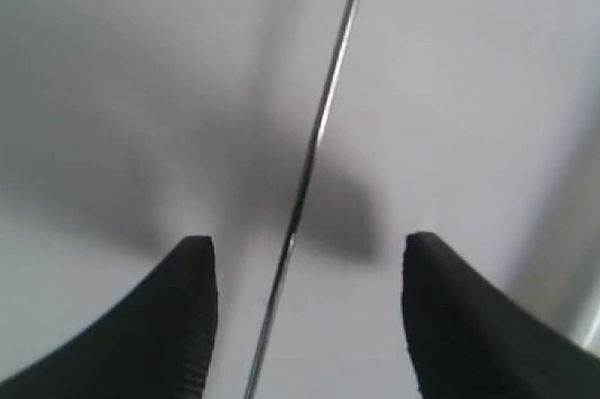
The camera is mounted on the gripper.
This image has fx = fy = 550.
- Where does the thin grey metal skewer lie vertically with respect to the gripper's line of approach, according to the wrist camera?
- 0.9 cm down.
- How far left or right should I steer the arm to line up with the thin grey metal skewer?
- 0.8 cm left.
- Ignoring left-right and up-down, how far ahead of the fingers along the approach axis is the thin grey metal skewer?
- 0.8 cm.
